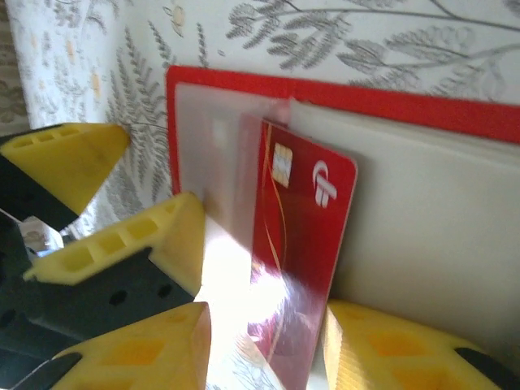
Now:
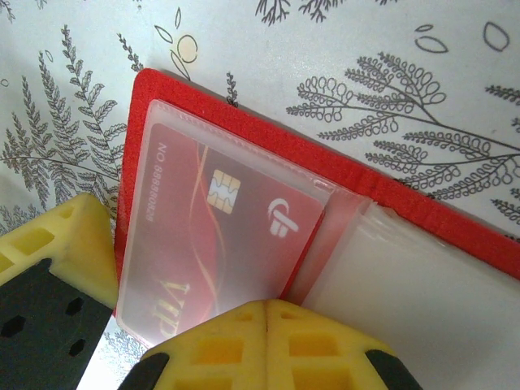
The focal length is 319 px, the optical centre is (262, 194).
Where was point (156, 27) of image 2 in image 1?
[163, 7]
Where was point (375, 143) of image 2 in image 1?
[272, 40]
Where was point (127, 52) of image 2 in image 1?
[153, 31]
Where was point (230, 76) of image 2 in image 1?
[199, 25]
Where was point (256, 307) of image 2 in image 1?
moved
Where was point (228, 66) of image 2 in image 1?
[197, 18]
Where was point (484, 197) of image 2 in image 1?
[332, 54]
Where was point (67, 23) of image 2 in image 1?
[127, 24]
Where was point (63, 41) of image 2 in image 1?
[127, 37]
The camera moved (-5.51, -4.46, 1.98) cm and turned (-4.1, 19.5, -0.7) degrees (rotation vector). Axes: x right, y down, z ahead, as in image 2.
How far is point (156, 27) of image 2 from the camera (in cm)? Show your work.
Same point in image 1: (163, 7)
Lens distortion: small
Corrected for the turn = (163, 7) rotated by (4.1, -19.5, 0.7) degrees = (17, -69)
Shift in x = 17 - 156 = -139 px
Pixels from centre = 17 - 262 = -245 px
Depth = (focal length × move right - pixels from centre × move ahead) / shift = (319 × (-5.51) - (-245) × 1.98) / (-139) = (-1757.69 - (-485.1)) / (-139) = -1272.59 / (-139) = 9.2 cm
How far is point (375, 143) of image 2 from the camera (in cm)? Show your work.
Same point in image 1: (272, 40)
Lens distortion: small
Corrected for the turn = (272, 40) rotated by (4.1, -19.5, 0.7) degrees = (161, 2)
Shift in x = 161 - 375 = -214 px
Pixels from centre = 161 - 262 = -101 px
Depth = (focal length × move right - pixels from centre × move ahead) / shift = (319 × (-5.51) - (-101) × 1.98) / (-214) = (-1757.69 - (-199.98)) / (-214) = -1557.71 / (-214) = 7.3 cm
